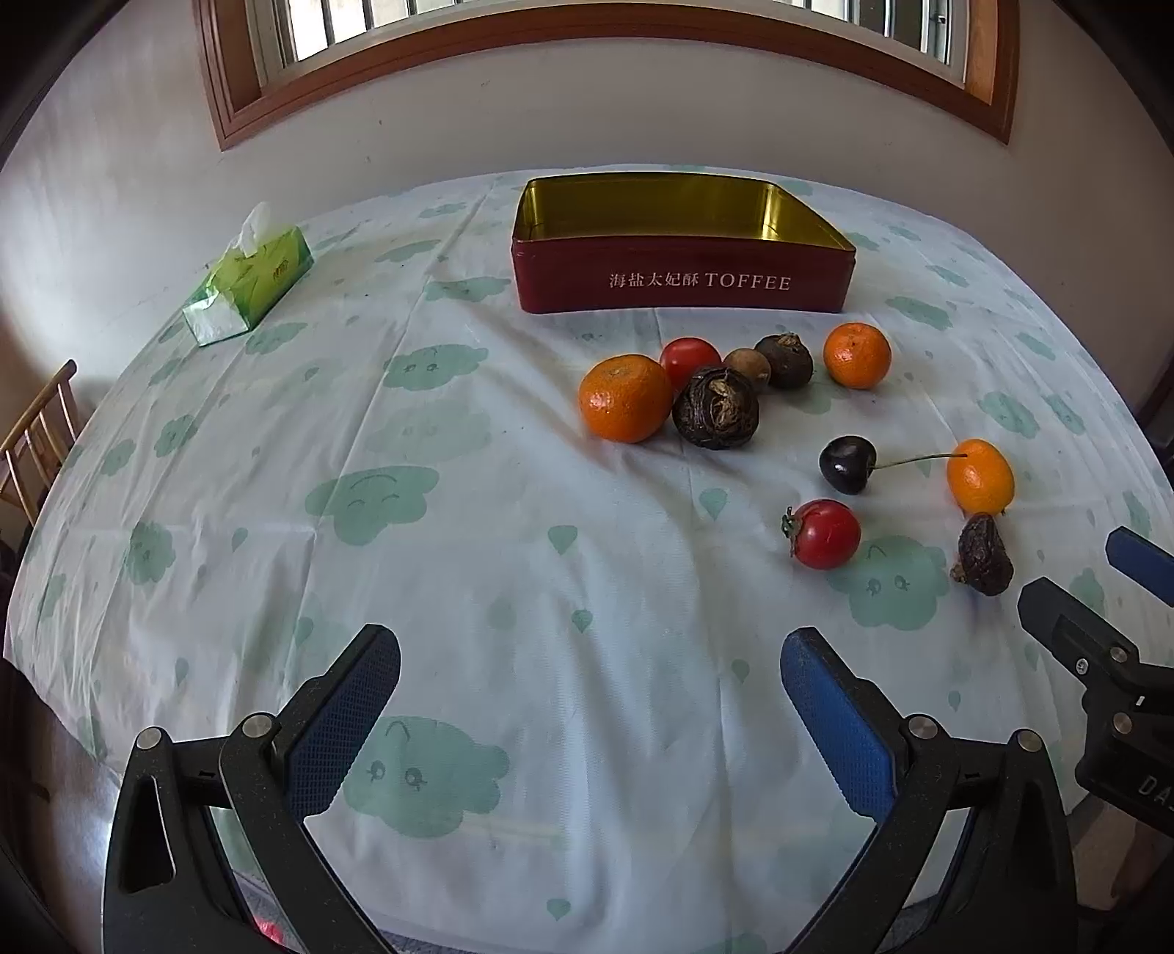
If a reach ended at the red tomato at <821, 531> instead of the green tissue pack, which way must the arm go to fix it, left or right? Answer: left
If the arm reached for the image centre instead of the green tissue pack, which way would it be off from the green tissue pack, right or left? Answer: right
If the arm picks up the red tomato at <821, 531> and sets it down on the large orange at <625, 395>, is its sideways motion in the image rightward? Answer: no
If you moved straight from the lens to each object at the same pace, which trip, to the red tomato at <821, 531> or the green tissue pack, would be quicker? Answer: the red tomato
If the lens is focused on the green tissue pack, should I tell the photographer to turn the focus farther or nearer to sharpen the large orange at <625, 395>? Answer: nearer
